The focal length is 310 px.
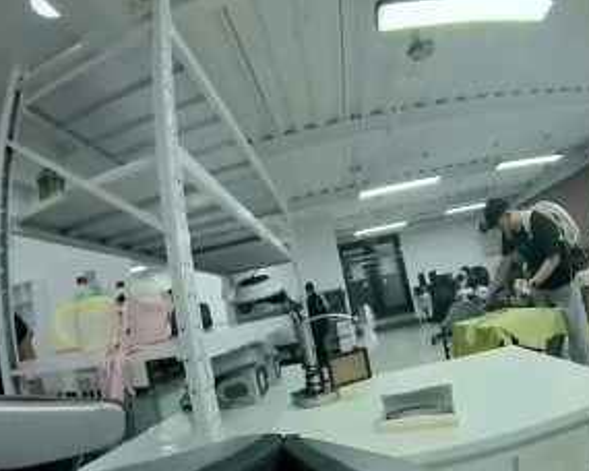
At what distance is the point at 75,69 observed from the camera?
2.620 ft

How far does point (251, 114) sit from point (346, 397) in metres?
2.691

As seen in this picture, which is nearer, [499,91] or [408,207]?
[499,91]

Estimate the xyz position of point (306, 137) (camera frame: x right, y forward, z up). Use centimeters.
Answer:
(13.2, 327.6, 104.2)

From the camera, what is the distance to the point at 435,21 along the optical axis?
1.655 metres

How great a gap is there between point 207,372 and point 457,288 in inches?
205.56

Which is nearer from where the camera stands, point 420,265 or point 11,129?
point 11,129

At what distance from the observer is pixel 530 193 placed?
493.8 cm

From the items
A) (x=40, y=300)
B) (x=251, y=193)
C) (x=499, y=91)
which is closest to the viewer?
(x=251, y=193)

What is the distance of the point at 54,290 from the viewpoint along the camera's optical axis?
3840mm

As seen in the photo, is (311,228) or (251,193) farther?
(311,228)

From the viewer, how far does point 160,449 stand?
0.845 metres

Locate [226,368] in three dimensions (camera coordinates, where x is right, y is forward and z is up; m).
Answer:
(-0.313, 1.315, -0.605)

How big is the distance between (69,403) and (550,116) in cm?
525.3

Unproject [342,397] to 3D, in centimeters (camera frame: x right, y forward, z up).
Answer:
(14.3, 83.2, -47.4)

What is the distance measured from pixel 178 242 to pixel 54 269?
185.62 inches

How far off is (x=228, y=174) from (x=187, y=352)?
52.71 inches

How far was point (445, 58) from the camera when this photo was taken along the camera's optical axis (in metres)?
2.511

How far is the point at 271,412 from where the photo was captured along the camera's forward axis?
3.714 feet

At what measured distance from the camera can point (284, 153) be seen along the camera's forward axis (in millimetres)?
3301

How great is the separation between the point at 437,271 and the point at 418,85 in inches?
127.65

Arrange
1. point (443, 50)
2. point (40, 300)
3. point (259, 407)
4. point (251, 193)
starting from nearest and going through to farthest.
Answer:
point (259, 407) < point (251, 193) < point (443, 50) < point (40, 300)

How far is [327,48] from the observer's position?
2.270 metres
